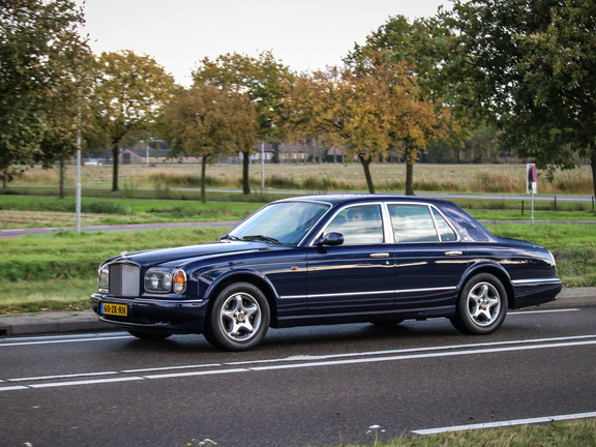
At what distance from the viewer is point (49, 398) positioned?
651 cm

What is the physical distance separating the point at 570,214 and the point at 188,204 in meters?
18.5

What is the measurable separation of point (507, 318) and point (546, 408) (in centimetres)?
544

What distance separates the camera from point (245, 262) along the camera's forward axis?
8.62 meters

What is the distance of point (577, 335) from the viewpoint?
33.2 feet

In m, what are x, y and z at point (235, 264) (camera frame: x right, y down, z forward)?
(-0.64, 0.42, 8.56)

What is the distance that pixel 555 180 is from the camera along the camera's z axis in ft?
205

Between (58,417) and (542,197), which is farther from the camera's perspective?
(542,197)

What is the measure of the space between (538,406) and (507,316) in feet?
18.3

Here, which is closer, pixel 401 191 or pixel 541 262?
pixel 541 262

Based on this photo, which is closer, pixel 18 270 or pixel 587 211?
pixel 18 270

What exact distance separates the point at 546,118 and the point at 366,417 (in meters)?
15.8

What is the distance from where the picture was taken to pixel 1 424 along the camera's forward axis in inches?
224

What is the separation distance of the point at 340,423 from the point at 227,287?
116 inches

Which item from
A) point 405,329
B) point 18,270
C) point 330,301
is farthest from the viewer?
point 18,270

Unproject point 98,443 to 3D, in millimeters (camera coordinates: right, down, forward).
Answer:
(-1264, 1395, 5306)

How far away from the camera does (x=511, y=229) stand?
2673 cm

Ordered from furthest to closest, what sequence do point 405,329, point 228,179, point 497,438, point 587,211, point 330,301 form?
1. point 228,179
2. point 587,211
3. point 405,329
4. point 330,301
5. point 497,438

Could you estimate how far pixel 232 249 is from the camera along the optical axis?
8846 millimetres

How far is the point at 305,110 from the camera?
142ft

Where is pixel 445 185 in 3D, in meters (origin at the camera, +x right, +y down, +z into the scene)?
(10.75, -2.75, 61.19)

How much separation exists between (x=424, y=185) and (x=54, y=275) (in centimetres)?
4776

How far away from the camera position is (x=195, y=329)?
27.6 feet
